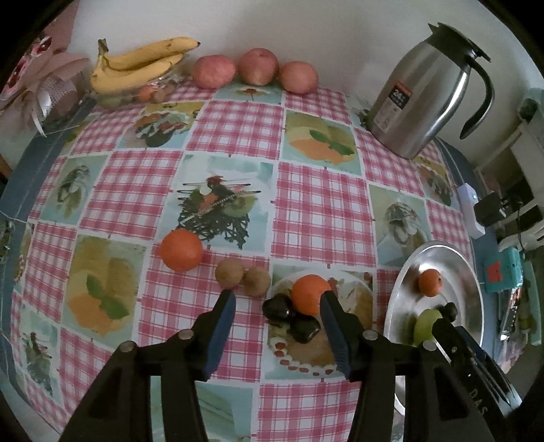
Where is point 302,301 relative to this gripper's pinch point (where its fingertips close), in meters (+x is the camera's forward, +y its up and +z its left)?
(0.037, -0.017, -0.023)

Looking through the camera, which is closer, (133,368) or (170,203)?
(133,368)

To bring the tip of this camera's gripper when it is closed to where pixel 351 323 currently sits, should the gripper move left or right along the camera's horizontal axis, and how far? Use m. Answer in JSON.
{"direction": "right", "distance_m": 0.035}

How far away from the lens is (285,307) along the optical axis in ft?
0.565

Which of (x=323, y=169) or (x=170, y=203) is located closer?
(x=170, y=203)

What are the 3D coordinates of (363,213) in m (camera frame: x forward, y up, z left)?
(0.241, 0.033, -0.108)

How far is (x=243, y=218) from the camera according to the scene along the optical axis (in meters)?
0.213

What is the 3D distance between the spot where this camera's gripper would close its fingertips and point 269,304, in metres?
0.048

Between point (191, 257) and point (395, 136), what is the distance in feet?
1.148

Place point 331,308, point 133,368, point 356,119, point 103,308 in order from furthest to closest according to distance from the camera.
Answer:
point 356,119, point 103,308, point 331,308, point 133,368

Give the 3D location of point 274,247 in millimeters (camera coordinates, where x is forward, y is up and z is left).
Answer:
(208, -8, 1)

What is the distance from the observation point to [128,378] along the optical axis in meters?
0.047

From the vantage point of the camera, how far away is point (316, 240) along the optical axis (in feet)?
0.714

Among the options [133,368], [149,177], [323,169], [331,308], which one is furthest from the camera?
[323,169]

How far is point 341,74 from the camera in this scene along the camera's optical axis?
1.023ft

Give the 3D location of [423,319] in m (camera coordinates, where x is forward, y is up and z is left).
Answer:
(0.181, -0.092, -0.169)

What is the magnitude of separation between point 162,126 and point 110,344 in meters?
0.290

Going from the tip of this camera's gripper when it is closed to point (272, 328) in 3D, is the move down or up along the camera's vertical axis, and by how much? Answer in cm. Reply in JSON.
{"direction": "down", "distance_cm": 4.7}

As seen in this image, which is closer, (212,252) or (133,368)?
(133,368)

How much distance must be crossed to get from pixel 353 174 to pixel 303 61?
0.266m

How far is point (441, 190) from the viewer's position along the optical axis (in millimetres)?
295

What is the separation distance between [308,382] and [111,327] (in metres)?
0.204

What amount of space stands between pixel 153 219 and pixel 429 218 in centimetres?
38.1

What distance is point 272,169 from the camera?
242 mm

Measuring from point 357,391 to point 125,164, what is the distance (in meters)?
0.390

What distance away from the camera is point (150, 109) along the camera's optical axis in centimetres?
25.4

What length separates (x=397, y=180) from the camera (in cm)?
27.5
